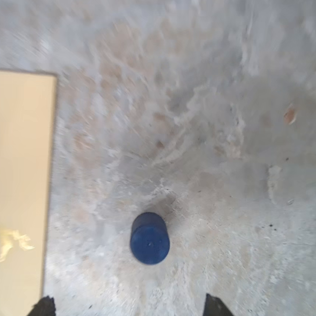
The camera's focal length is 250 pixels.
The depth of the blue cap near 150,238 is 15cm.
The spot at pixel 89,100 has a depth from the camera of 17cm.
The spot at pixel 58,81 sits 17cm from the camera.
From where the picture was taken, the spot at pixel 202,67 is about 17cm away.
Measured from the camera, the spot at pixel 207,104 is 17cm away.
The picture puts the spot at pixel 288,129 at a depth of 18cm.
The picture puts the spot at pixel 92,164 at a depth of 17cm.
